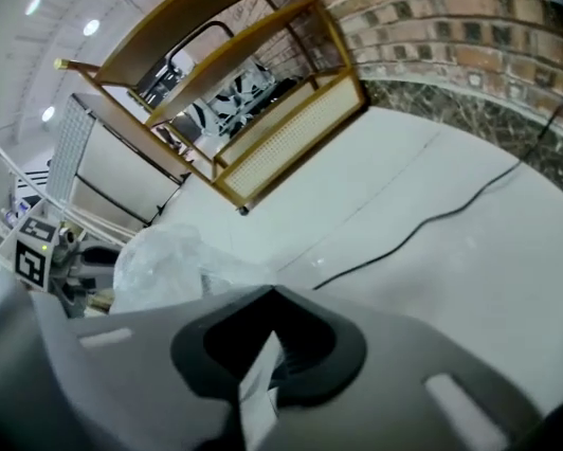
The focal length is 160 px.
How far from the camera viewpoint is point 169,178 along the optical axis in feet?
5.333

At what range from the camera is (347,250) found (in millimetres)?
343

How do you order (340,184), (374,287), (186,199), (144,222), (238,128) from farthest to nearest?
1. (144,222)
2. (186,199)
3. (238,128)
4. (340,184)
5. (374,287)

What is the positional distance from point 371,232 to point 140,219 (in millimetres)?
2671

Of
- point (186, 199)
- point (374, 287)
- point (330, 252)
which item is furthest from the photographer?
point (186, 199)

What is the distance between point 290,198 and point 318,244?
200 mm

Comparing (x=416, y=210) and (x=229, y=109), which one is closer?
(x=416, y=210)

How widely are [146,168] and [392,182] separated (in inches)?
86.62

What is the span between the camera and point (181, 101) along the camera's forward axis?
35.9 centimetres

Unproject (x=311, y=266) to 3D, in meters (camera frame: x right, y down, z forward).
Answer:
(0.071, 0.097, 0.374)

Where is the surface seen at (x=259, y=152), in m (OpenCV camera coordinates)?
(-0.069, -0.234, 0.482)

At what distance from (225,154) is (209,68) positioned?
16.55 inches

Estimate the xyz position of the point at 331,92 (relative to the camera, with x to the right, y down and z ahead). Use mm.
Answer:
(174, -437, 420)

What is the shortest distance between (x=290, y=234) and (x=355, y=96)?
1.795 feet

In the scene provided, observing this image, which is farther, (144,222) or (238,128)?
(144,222)

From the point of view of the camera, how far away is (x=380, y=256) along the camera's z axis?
296 millimetres

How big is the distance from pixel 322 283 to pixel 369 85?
27.20 inches

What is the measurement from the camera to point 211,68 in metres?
0.290

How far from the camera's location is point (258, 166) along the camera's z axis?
0.511 meters

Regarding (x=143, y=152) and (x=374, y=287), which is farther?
(x=143, y=152)

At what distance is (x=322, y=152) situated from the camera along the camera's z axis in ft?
1.796

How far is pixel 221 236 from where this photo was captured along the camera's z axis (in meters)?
0.653

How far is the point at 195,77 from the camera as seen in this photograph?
0.276 meters
